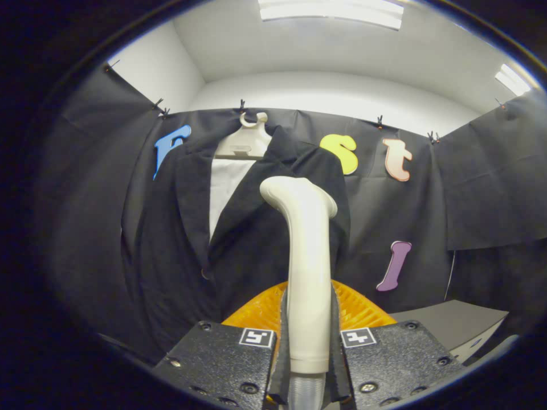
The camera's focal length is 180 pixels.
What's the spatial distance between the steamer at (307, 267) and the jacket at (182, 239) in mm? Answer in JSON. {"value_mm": 246}
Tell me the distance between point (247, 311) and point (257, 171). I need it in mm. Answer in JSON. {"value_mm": 248}
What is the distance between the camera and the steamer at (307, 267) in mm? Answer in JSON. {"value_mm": 110}
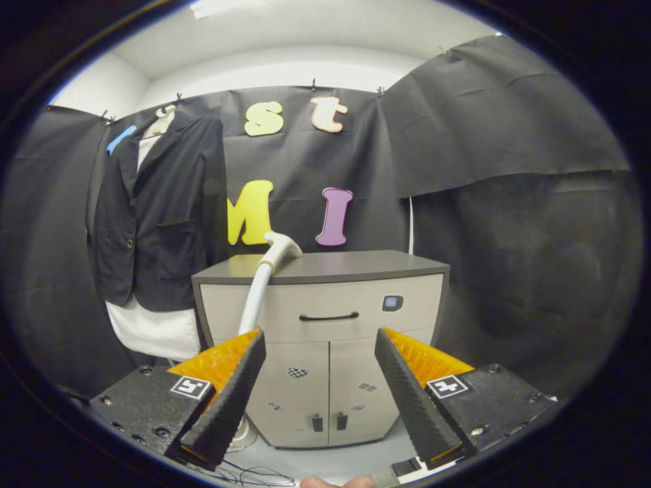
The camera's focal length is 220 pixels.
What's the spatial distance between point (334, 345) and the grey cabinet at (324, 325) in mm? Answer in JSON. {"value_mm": 61}
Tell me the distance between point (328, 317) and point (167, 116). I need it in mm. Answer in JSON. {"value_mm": 816}
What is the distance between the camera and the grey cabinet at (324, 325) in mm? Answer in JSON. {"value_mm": 399}
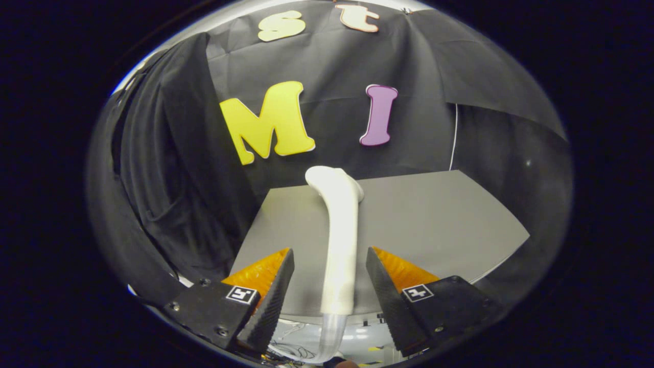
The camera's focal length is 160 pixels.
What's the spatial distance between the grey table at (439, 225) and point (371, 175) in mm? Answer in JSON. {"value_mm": 544}
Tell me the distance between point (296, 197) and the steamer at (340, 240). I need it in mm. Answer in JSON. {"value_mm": 176}
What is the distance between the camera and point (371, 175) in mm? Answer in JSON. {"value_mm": 735}
